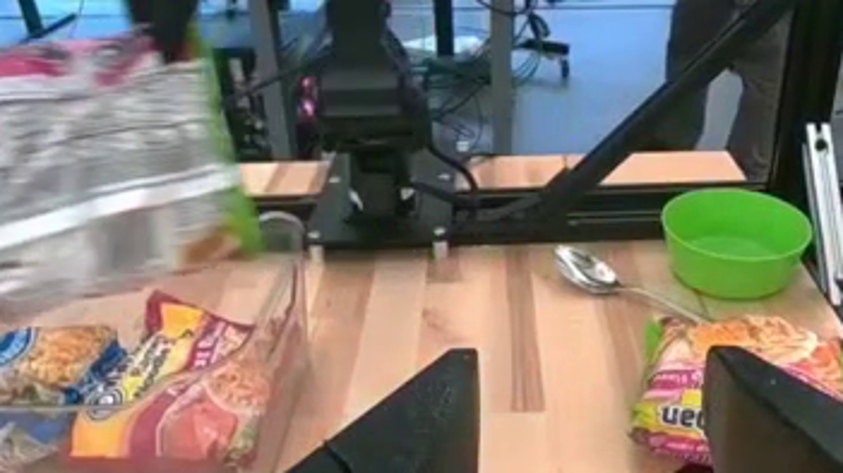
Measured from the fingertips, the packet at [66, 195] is 9.7 inches away.
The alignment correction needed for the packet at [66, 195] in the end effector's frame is 7.0 inches to the left and 0.8 inches down.
